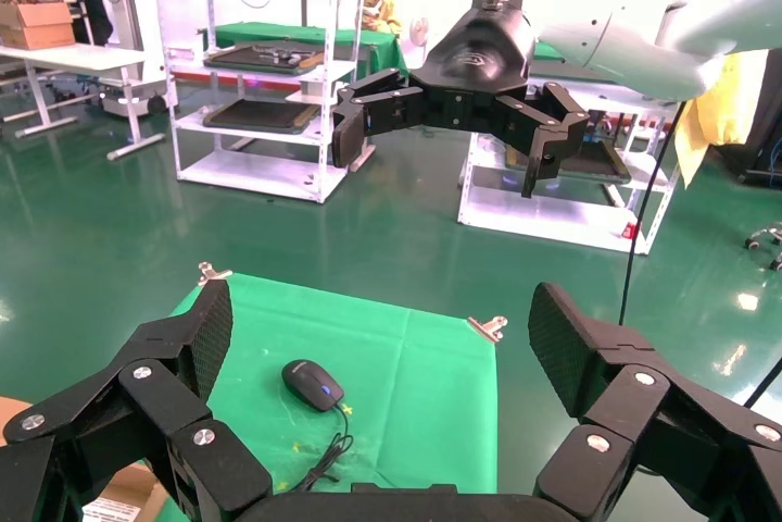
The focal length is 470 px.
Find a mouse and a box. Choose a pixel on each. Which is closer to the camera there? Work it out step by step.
Mouse: at (311, 383), depth ≈ 70.8 cm
Box: at (36, 24), depth ≈ 299.9 cm
Compare the depths: 70.8 < 299.9
Closer to the camera: mouse
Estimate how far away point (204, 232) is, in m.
2.27
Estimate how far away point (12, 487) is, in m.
0.08
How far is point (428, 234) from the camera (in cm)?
236.5
